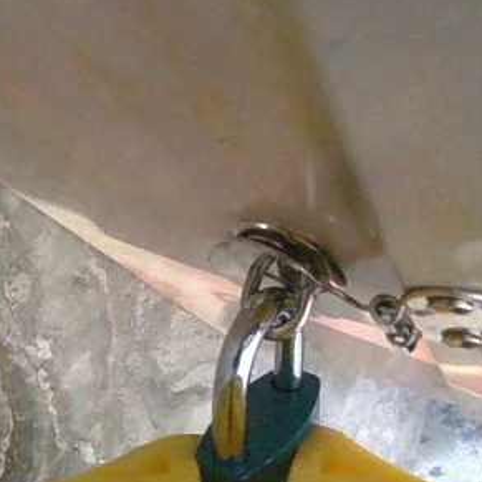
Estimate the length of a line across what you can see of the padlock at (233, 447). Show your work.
Actual size ≈ 1.2 cm
Opposite edges: (200, 440), (292, 460)
Size in the image = √((292 - 200)² + (460 - 440)²) = 94 px
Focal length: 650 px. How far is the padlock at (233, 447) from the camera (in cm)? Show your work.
Depth = focal length · actual size / size in the image = 650 · 1.2 / 94 = 8.3 cm
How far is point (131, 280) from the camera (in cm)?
15.1
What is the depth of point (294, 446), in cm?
8.4
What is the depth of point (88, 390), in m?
0.143
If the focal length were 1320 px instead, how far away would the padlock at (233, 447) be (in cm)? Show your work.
Depth = focal length · actual size / size in the image = 1320 · 1.2 / 94 = 16.9 cm
